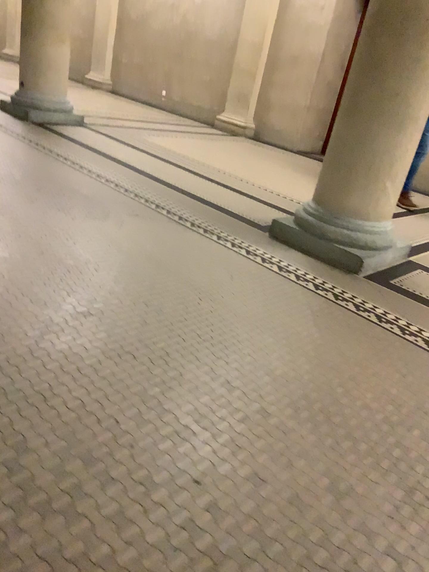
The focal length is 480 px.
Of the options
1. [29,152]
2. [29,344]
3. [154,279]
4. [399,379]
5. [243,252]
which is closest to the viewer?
[29,344]

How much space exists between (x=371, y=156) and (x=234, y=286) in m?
1.22

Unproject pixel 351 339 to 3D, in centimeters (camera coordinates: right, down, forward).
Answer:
(62, 27, 214)

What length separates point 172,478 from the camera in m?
1.22

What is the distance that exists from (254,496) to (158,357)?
25.4 inches

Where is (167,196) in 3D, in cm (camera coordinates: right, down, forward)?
(-37, -66, 380)

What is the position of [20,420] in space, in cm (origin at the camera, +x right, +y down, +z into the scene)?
(-53, 39, 131)

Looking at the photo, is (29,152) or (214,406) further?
(29,152)

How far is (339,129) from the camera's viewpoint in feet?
9.70

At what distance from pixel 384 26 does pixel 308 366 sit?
6.60 ft

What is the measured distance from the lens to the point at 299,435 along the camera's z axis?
1.47 metres

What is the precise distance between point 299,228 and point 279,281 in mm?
735

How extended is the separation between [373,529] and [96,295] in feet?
4.45

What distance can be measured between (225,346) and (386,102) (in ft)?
5.97

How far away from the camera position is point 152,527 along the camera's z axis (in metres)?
1.08

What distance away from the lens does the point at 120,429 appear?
1.35 m

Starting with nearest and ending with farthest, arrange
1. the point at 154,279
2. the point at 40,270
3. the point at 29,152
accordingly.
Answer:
the point at 40,270, the point at 154,279, the point at 29,152

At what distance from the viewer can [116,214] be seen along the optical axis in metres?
3.14

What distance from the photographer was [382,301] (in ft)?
8.57

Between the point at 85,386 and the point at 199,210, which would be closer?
the point at 85,386

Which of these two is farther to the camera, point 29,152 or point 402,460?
point 29,152

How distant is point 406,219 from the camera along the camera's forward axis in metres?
4.28

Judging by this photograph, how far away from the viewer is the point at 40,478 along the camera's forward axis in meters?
1.15
